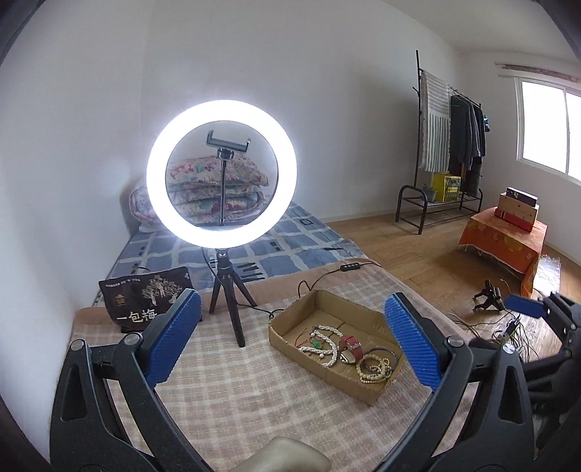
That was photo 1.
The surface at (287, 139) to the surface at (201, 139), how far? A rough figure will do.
1.2 m.
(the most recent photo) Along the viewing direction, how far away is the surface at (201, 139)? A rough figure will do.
1.3 m.
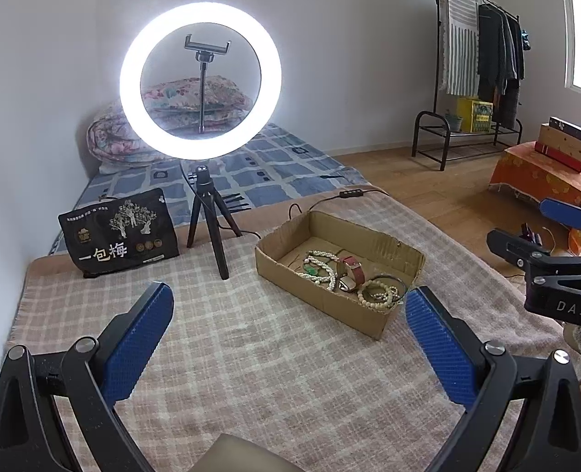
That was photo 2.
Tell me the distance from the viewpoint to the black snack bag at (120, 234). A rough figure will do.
0.5 m.
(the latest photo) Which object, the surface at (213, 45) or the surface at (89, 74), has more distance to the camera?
The surface at (89, 74).
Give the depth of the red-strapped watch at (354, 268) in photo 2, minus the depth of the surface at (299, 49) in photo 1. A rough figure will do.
-0.9 m.
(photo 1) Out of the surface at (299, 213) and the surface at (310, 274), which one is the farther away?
The surface at (299, 213).
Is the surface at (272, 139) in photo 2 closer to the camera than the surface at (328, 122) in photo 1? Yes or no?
Yes.
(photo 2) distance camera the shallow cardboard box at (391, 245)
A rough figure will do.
0.5 m.
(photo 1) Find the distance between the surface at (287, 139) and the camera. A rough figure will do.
0.4 m.
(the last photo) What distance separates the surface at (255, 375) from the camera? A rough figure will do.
0.3 m.
